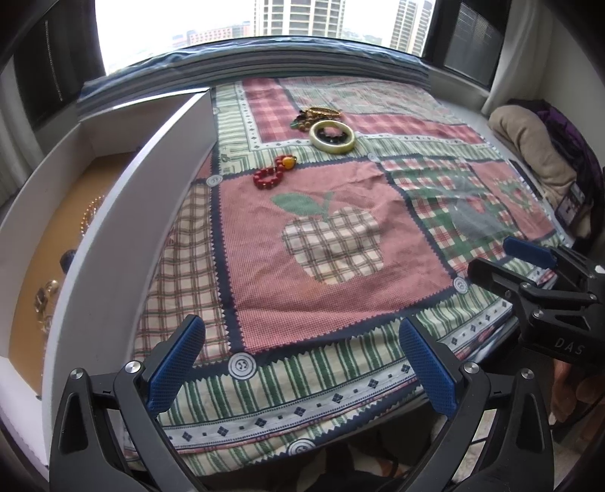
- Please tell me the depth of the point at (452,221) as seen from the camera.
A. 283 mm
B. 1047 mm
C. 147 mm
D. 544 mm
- A. 283 mm
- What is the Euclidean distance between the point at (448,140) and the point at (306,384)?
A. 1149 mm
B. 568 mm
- B. 568 mm
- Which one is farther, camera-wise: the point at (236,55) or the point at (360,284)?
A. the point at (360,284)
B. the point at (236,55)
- B. the point at (236,55)
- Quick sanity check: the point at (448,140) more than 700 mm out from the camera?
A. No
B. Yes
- A. No
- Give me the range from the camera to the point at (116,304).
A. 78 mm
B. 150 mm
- B. 150 mm
